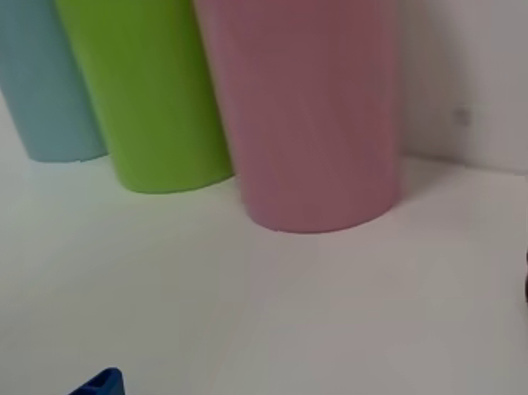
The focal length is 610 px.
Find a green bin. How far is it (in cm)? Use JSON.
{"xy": [132, 23], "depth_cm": 50.3}
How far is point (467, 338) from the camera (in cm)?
37.6
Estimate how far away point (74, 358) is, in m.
0.393
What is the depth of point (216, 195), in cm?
57.8
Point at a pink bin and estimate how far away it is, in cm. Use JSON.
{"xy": [301, 51], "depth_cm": 42.2}
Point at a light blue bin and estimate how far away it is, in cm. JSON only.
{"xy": [23, 37], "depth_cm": 61.4}
